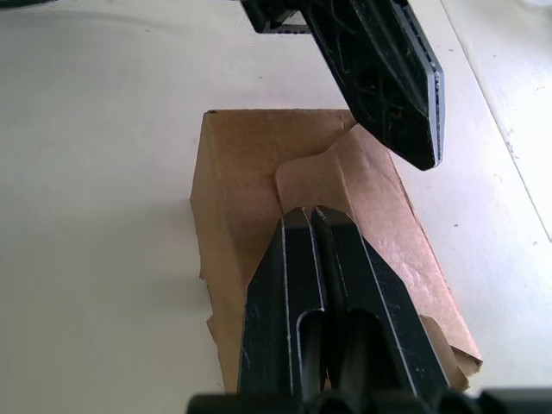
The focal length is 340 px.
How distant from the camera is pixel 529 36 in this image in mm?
321

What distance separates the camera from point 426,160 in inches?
4.44

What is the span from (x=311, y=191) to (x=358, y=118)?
3.5 centimetres

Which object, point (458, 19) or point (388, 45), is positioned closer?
point (388, 45)

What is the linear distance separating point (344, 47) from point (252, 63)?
0.12 m

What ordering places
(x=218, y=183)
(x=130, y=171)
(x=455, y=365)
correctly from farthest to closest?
(x=130, y=171) > (x=218, y=183) > (x=455, y=365)

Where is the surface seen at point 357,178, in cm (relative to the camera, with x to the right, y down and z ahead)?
(2.9, -0.8, 11.5)

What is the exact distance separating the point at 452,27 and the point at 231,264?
30.8 centimetres

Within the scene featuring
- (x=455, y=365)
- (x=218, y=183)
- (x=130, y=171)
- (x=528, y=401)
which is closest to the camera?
(x=528, y=401)

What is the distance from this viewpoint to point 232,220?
0.342 feet

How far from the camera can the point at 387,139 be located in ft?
0.39

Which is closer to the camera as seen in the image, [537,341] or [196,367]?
[196,367]

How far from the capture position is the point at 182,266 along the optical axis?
147mm

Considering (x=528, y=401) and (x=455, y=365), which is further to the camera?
(x=455, y=365)

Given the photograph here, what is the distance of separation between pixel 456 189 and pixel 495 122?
3.40 inches

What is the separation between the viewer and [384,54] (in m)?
0.10

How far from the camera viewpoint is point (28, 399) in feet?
0.38

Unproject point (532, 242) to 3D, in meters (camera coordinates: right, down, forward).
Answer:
(0.160, 0.026, 0.206)

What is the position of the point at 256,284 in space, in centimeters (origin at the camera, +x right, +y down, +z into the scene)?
(-0.3, 1.6, 6.7)

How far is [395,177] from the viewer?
121 millimetres

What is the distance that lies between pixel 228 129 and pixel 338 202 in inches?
1.72

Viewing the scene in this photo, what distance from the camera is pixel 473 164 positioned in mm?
226

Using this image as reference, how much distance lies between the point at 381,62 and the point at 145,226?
0.377 ft
